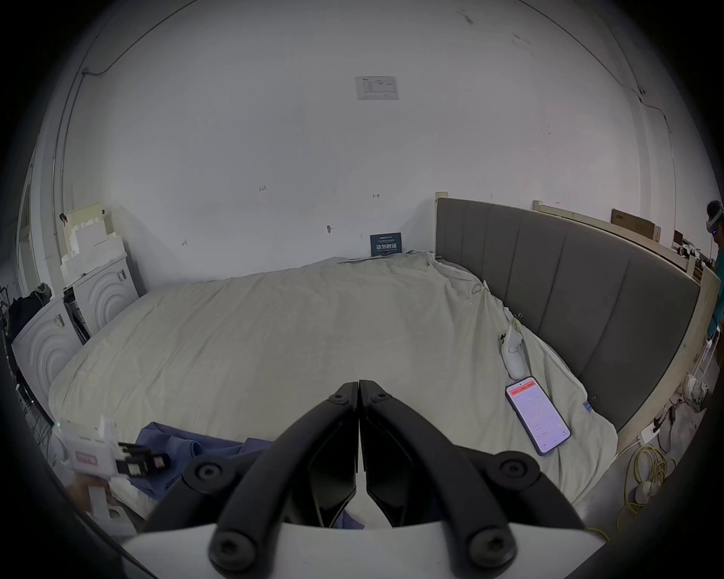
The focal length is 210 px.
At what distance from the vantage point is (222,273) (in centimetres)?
117.2

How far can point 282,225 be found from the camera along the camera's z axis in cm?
109.9

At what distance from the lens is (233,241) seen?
110.2cm

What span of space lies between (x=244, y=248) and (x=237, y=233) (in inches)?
3.90

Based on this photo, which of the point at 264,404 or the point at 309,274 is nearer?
the point at 264,404

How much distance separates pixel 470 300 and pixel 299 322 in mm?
520

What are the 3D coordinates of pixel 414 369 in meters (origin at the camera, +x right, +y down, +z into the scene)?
(0.109, 0.167, 0.423)

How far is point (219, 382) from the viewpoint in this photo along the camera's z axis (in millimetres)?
408

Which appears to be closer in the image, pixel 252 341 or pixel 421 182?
pixel 252 341

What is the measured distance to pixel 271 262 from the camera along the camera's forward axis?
3.857 feet

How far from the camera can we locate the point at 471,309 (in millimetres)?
565

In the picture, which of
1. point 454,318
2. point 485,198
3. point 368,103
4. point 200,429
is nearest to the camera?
point 200,429

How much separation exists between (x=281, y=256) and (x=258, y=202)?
0.338 m

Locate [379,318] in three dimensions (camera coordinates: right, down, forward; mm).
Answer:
(48, 80, 595)

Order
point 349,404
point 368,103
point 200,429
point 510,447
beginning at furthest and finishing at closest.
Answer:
point 368,103 → point 200,429 → point 510,447 → point 349,404

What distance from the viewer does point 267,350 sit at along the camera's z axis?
1.675 feet

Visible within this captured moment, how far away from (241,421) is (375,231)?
1.064 meters

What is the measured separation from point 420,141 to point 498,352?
1090 mm

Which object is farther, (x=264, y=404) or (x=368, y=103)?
(x=368, y=103)

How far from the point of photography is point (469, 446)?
0.256m

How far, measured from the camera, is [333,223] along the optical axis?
1122 millimetres

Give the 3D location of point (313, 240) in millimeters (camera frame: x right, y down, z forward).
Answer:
(-272, -276, 1149)

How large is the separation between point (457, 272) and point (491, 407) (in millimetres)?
536
